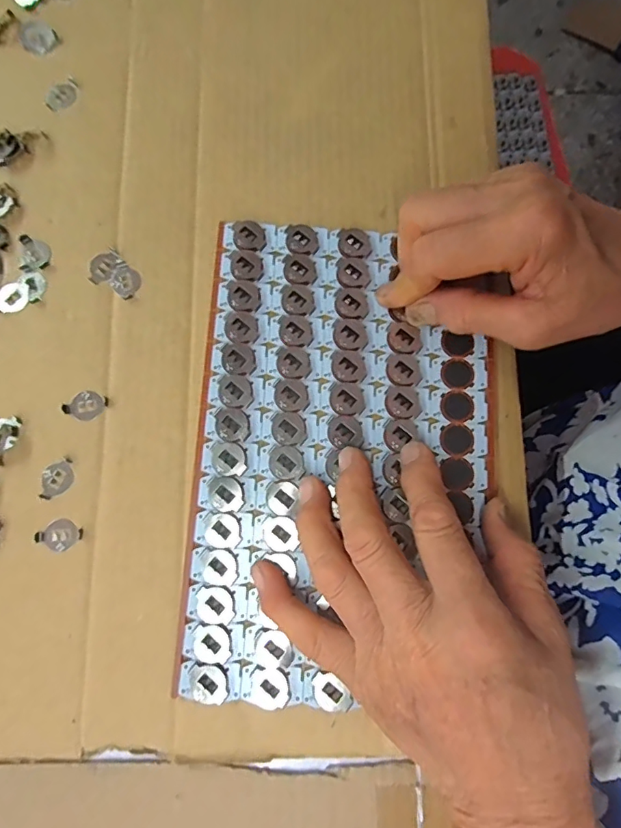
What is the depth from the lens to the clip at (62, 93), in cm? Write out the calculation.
Edges: (45, 105), (79, 87)
Real span across the view ~ 2.3 cm
Span in the image = sqrt((79 - 45)**2 + (105 - 87)**2) = 38 px
Focal length ~ 490 px
Distance = focal length * real span / span in the image = 490 * 2.3 / 38 = 29.7 cm
